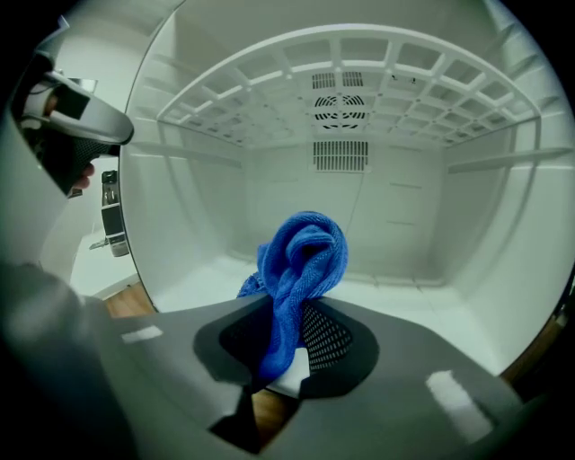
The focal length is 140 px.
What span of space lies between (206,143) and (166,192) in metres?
0.091

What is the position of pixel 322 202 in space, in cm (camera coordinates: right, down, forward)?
(5.6, -4.2, 22.6)

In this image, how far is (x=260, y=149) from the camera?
0.240 m

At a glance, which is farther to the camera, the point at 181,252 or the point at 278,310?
the point at 181,252

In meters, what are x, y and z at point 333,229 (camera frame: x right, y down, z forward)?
(0.032, 0.002, 0.096)

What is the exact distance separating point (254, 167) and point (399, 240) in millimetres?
296

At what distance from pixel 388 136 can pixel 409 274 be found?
214 millimetres

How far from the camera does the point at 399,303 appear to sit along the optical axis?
123 mm

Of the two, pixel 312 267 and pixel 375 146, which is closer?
pixel 312 267

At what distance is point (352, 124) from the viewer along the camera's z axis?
0.139m

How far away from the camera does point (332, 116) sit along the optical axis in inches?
4.99

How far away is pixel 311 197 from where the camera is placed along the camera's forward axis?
0.756 ft

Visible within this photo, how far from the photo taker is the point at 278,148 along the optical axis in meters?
0.230

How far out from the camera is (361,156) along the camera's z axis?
0.188m

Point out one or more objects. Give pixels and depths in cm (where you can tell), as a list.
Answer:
- wire shelf [359, 98]
- floor [270, 413]
- blue cloth [301, 261]: 9.5 cm

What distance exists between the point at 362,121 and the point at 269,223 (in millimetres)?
224

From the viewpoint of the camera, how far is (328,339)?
0.065 meters

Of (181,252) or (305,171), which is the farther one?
(305,171)
